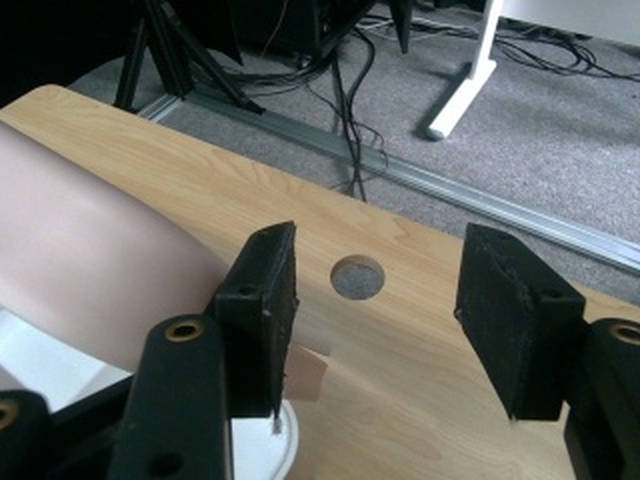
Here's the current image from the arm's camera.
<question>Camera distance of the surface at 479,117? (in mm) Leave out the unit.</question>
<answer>1500</answer>
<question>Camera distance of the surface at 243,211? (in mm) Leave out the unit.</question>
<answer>460</answer>
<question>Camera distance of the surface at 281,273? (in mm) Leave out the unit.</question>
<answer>87</answer>
